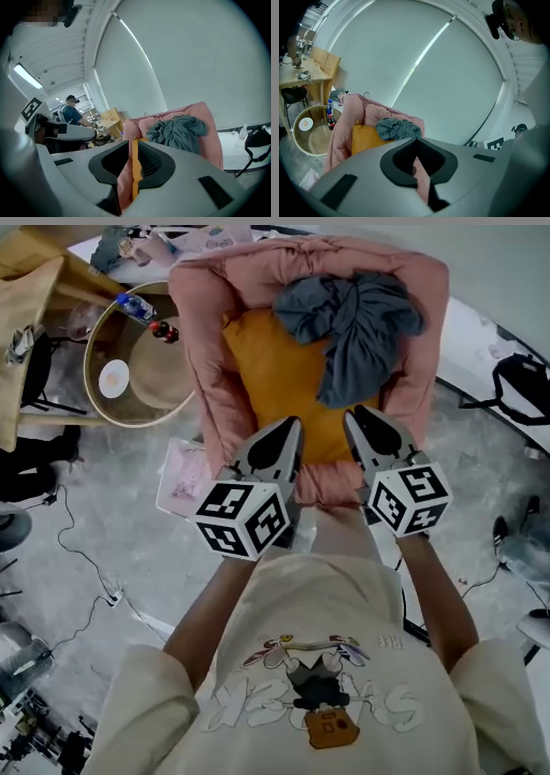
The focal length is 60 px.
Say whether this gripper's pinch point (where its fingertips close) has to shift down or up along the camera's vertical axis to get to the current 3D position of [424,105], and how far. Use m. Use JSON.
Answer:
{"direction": "up", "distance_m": 0.081}

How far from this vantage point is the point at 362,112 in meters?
0.344

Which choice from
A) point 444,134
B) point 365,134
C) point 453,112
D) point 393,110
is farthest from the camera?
point 444,134

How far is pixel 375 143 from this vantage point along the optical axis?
0.285 metres

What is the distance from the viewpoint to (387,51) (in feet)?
1.928

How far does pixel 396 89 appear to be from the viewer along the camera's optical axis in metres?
0.723

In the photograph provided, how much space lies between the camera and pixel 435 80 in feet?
2.284

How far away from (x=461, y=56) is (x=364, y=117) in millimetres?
1244

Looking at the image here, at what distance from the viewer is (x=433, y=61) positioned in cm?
63.4

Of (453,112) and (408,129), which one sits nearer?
(408,129)

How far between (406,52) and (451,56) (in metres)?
0.548

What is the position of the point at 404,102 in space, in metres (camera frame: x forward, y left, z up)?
(0.743, 0.126, 0.057)

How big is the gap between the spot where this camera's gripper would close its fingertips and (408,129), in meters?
0.292

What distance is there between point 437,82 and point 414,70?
0.980ft

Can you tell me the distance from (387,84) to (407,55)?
0.417 m

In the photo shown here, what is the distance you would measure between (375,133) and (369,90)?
65.5 cm

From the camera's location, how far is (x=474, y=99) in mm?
800

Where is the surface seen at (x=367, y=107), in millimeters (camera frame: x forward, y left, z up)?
(380, 329, -2)

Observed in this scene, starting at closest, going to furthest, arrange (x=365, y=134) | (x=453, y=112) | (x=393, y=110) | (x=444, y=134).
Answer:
1. (x=365, y=134)
2. (x=393, y=110)
3. (x=453, y=112)
4. (x=444, y=134)

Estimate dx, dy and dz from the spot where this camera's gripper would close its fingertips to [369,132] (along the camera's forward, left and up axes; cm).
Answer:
(19.5, 26.9, -9.1)

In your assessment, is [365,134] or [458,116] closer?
[365,134]

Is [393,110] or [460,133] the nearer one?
[393,110]

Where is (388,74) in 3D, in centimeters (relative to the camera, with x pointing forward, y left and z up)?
(67.2, 30.9, 38.5)

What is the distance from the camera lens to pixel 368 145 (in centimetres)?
26.1

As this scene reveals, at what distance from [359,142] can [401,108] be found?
1.811 ft

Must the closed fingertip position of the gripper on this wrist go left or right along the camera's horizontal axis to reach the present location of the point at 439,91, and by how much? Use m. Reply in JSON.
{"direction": "right", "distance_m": 0.283}

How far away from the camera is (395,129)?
35.1cm
